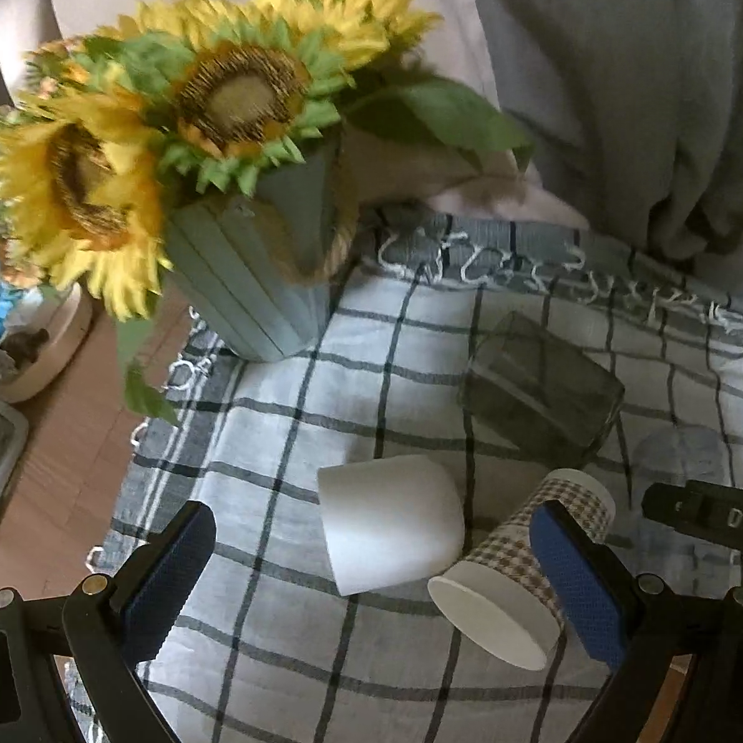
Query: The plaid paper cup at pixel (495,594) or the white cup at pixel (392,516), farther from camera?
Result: white cup
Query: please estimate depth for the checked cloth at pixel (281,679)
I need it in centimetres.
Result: 16.9
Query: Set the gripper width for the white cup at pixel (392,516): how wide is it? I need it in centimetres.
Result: 6.3
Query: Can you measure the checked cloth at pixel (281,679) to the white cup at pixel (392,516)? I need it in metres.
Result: 0.123
